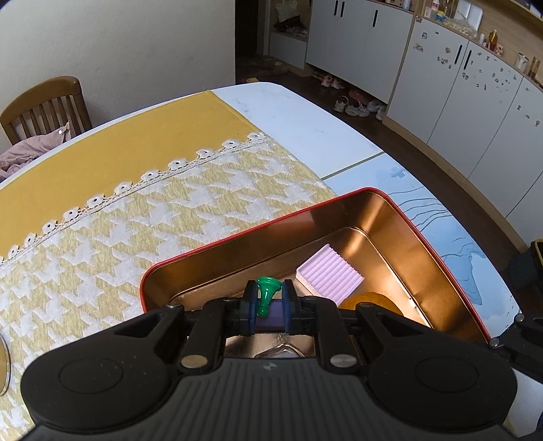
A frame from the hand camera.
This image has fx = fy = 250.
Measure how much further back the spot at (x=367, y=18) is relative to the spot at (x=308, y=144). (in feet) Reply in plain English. Roughly 3.3 feet.
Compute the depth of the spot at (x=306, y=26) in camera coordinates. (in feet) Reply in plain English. The camera is 6.7 feet from the spot at (x=306, y=26).
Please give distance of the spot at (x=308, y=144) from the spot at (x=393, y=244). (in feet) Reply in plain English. Around 0.6 feet, point to point.
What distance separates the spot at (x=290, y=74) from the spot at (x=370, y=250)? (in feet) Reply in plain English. Roughly 8.5 feet.
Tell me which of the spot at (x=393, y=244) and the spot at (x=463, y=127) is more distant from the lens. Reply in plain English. The spot at (x=463, y=127) is the farther one.
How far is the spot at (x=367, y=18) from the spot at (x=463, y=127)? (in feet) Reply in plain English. Somewhere around 3.5 feet.
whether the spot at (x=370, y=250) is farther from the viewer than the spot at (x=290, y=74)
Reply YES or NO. NO
